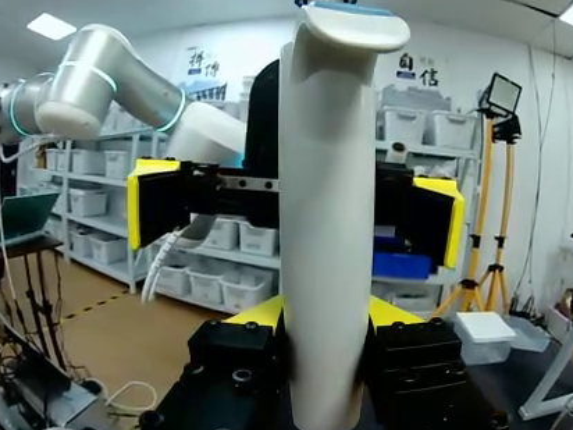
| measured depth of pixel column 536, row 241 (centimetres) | 191.7 |
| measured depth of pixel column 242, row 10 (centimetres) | 226.5 |
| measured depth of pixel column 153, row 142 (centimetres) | 213.7 |
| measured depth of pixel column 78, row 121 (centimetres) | 35.7 |
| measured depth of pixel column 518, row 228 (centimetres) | 194.6 |
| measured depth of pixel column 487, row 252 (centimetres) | 200.9 |
